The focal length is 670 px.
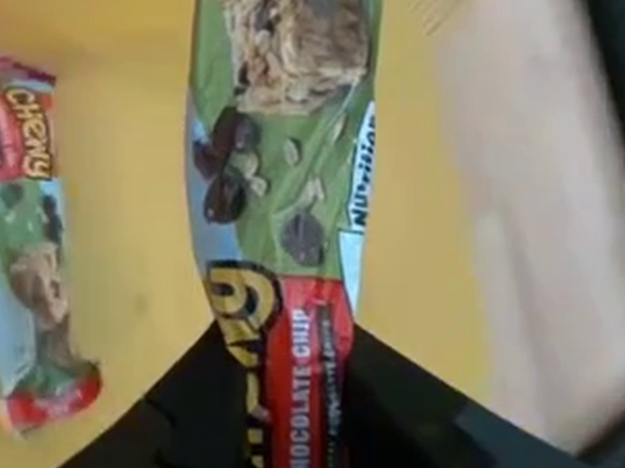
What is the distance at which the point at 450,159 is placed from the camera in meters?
0.417

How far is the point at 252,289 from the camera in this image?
86 millimetres

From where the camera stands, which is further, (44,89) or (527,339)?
(527,339)

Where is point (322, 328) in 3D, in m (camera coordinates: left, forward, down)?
(-0.001, 0.087, 0.012)

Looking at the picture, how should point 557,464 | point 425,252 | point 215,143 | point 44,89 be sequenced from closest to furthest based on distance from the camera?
point 557,464, point 215,143, point 44,89, point 425,252

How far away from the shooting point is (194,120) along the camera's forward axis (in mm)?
87

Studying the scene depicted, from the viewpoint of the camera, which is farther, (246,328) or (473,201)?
(473,201)

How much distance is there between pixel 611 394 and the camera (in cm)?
49.3

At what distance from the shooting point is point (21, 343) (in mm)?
226

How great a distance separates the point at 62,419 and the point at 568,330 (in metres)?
0.344

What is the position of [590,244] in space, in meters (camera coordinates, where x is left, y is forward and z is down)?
(-0.186, 0.490, 0.007)

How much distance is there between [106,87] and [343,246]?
0.715 feet

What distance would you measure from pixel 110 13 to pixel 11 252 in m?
0.117

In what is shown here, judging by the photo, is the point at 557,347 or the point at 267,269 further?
the point at 557,347

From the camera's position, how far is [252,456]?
0.282 feet

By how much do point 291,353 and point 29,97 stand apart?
0.612 ft

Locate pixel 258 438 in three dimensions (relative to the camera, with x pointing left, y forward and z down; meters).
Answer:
(0.007, 0.086, 0.026)

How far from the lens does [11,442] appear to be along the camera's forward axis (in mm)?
246

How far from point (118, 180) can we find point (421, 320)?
0.650ft

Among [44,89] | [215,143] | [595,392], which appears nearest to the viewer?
[215,143]

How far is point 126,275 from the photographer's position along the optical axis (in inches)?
11.04

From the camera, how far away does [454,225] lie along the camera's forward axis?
0.417m

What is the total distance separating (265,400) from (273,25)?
4.7 centimetres
